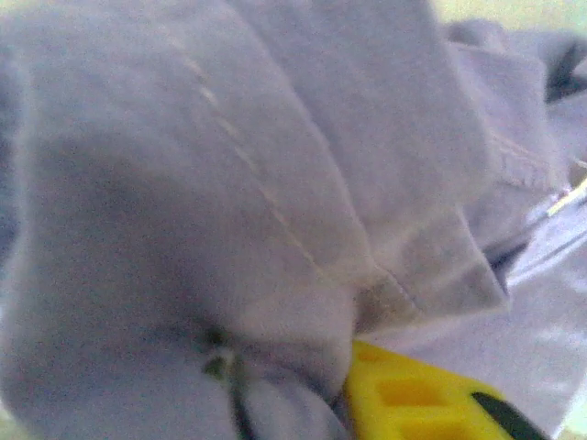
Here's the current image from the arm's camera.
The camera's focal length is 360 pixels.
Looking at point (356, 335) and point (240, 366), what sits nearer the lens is point (240, 366).
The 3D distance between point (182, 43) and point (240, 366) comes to 6 cm.
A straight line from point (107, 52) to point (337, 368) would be 8 cm long.
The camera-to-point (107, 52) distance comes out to 7 cm.
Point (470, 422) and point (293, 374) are 3 cm apart.
